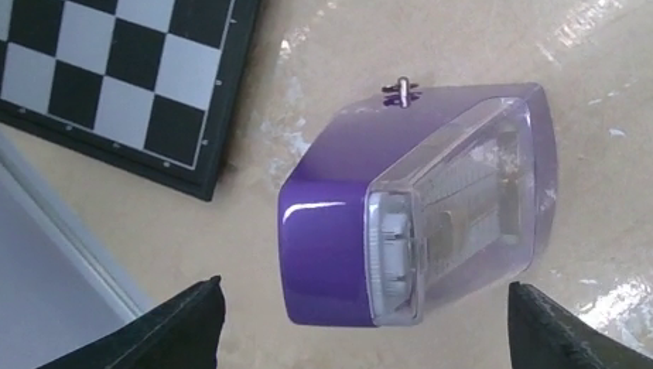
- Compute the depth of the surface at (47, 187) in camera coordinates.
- 43.9 centimeters.
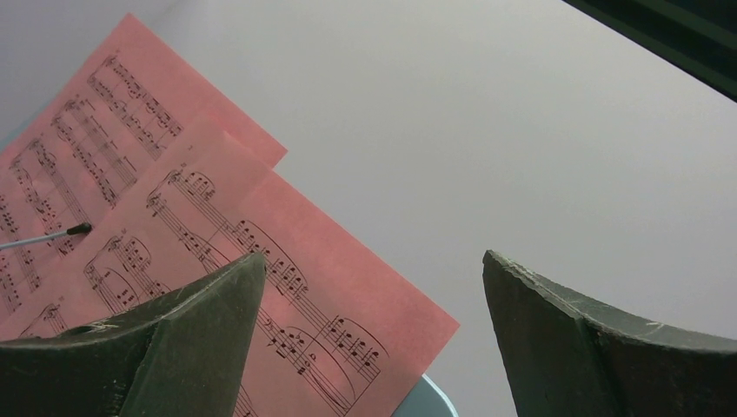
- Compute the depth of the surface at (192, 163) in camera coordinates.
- 23.6 centimeters.
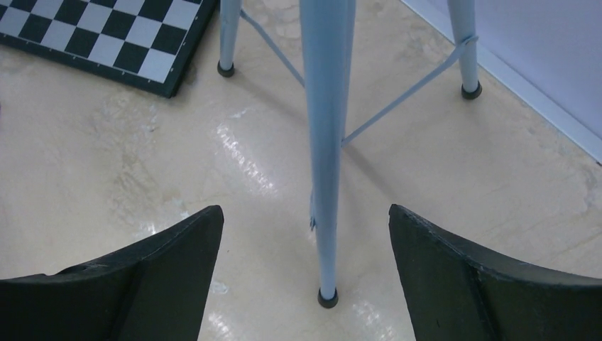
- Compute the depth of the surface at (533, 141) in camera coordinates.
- 32.0 centimeters.
